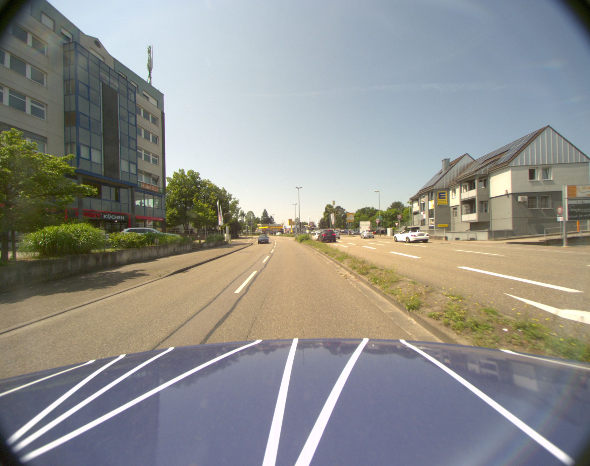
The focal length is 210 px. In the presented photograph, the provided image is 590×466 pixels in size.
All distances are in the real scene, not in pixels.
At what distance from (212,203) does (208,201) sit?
53.7 inches

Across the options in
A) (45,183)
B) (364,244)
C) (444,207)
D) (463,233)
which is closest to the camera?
(45,183)

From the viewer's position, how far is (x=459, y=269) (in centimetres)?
731

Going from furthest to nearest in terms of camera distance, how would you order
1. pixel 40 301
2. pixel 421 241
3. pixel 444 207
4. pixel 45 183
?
pixel 444 207, pixel 421 241, pixel 45 183, pixel 40 301

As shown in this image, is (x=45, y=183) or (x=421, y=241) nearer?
(x=45, y=183)

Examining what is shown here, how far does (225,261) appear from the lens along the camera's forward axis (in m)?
13.2

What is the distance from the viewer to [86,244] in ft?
31.5

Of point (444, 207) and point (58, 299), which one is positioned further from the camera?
point (444, 207)

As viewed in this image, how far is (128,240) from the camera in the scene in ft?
39.1

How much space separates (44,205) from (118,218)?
67.7 feet

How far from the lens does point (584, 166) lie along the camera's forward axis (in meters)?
22.3

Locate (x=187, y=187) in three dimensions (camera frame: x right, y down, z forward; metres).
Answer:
(-32.53, -14.27, 62.01)

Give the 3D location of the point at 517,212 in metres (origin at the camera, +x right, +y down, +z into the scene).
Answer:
(24.77, -2.55, 23.15)

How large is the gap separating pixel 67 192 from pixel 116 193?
2693 cm

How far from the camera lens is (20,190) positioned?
6799 millimetres

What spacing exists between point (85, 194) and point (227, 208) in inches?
2382

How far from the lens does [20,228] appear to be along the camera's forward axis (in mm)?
6995

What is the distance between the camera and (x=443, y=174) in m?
33.8

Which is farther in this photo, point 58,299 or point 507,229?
point 507,229

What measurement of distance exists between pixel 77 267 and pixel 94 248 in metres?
1.18

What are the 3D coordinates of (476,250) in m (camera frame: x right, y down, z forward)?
(10.81, 0.93, 12.40)

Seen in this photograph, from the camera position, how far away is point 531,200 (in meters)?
25.2

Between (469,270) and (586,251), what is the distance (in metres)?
10.3
